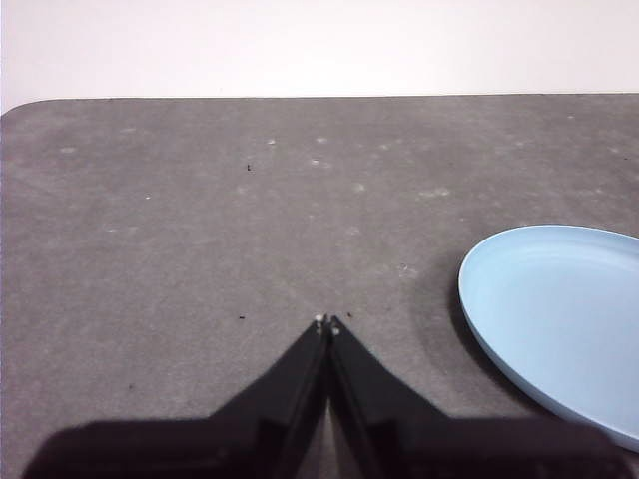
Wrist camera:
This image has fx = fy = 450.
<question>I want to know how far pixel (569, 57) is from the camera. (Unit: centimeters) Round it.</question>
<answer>Approximately 80 centimeters.</answer>
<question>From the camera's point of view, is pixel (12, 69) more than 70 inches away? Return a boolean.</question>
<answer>false</answer>
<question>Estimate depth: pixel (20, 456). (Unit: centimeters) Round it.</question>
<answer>22 centimeters, roughly.</answer>
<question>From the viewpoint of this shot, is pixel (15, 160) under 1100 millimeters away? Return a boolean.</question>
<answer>true</answer>
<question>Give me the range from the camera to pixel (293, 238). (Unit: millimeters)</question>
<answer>The depth is 394 millimeters.</answer>
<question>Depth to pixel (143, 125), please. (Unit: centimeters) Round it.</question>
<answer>It's roughly 62 centimeters from the lens.</answer>
